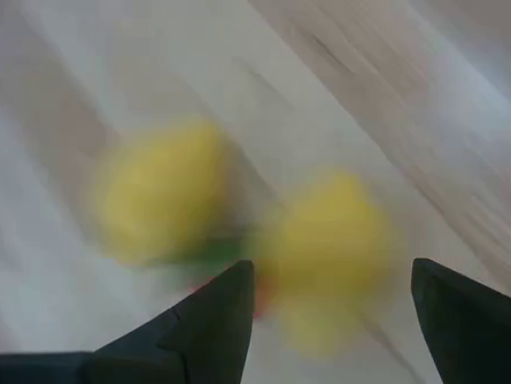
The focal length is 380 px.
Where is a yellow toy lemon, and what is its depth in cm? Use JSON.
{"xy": [326, 243], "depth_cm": 14.3}
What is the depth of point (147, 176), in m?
0.130
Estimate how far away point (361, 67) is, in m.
0.148
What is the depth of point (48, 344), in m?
0.192
